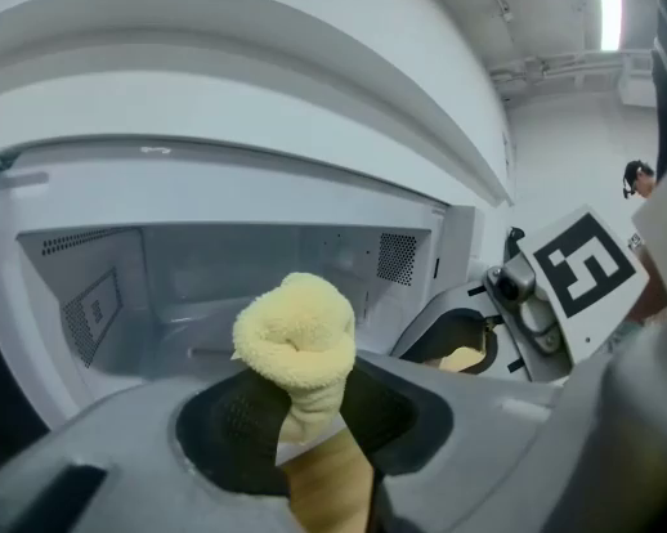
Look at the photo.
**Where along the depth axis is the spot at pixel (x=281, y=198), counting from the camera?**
0.081 m

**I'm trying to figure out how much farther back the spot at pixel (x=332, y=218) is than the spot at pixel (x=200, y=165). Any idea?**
0.047 m

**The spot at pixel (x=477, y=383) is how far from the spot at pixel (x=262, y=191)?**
0.106 m

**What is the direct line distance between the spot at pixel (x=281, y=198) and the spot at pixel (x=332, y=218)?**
0.032 m

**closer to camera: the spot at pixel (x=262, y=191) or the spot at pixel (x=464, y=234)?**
the spot at pixel (x=262, y=191)

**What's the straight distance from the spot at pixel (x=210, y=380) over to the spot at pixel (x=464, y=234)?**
0.252 m

